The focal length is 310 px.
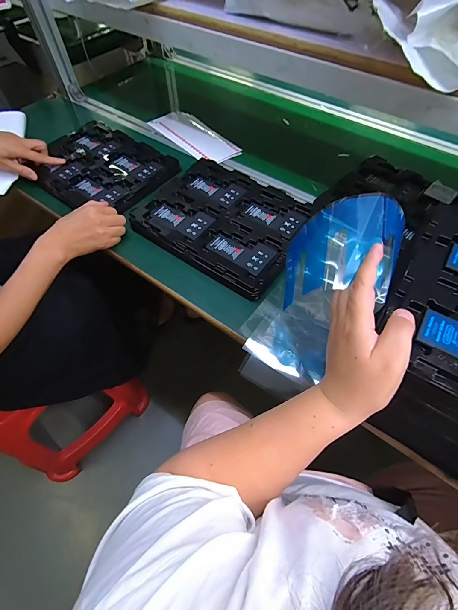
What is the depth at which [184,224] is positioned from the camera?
53.5 centimetres

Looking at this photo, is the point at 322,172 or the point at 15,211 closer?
the point at 322,172

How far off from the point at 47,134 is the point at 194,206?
0.865m

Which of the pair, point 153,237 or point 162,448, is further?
point 162,448

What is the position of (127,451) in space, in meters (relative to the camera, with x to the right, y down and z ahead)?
(-0.364, 0.529, 1.109)

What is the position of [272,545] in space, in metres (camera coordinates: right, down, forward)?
(0.027, 0.147, 0.187)

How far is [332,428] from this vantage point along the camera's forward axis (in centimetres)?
27.1

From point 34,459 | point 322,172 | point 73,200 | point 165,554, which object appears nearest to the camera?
point 165,554

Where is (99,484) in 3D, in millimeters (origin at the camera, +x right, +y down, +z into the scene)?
(-447, 621, 1063)

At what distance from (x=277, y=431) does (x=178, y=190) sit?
46.9 cm

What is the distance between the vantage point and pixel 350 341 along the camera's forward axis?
26.1 centimetres

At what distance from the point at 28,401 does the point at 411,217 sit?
85.2 centimetres

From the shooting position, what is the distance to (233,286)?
485 millimetres

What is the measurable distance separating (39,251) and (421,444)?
1.919ft

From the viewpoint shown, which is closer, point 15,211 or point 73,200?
point 73,200

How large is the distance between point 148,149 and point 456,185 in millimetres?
649

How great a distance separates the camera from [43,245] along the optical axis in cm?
48.4

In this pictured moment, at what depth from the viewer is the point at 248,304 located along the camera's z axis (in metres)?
0.485

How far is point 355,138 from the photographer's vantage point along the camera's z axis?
28.39 inches

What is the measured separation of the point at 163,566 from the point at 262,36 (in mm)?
638

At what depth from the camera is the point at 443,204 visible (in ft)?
1.927

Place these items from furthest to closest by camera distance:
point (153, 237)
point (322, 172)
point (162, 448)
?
point (162, 448) > point (322, 172) > point (153, 237)

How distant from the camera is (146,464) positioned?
111.5cm
